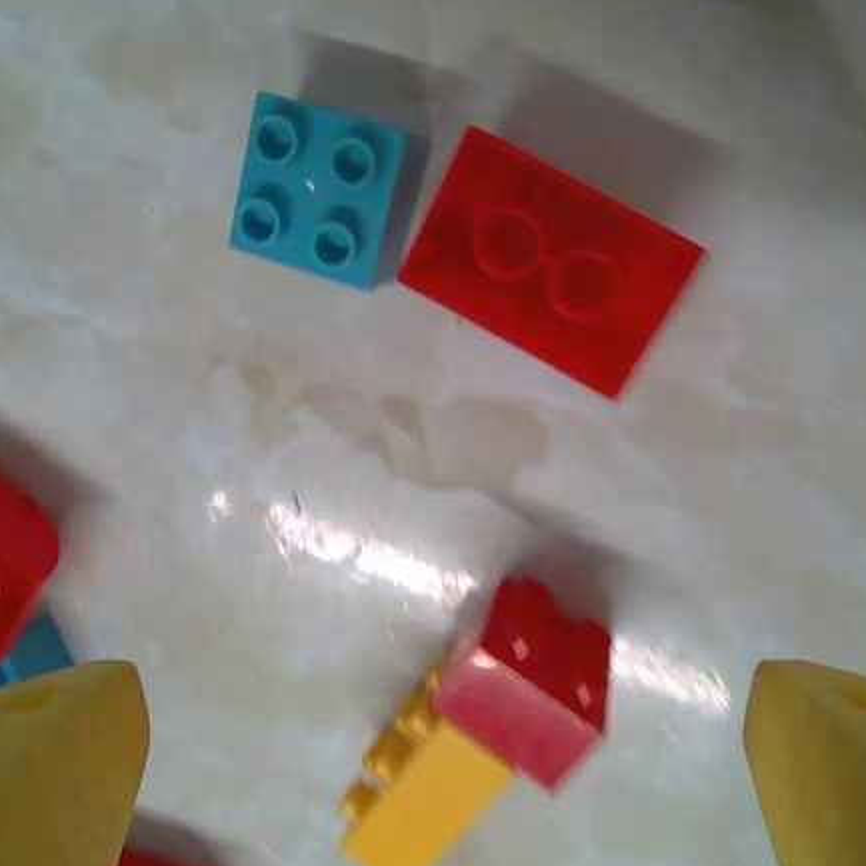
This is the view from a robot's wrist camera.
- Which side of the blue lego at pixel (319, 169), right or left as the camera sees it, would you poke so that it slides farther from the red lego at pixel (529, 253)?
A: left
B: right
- B
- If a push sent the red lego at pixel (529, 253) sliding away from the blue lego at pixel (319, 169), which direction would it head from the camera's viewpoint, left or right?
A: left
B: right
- B
